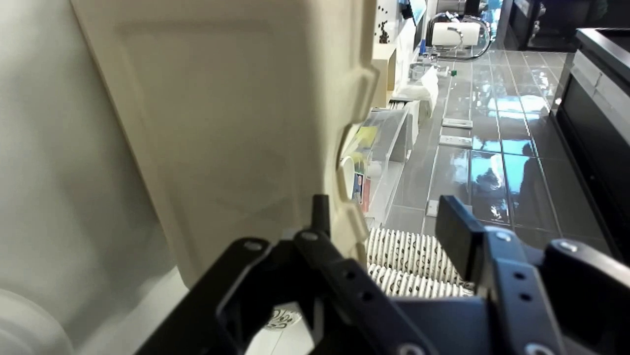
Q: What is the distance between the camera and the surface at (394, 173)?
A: About 43.5 inches.
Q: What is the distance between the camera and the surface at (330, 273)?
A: About 3.8 inches.
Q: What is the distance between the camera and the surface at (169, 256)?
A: About 13.2 inches.
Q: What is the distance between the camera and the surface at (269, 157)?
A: About 7.4 inches.
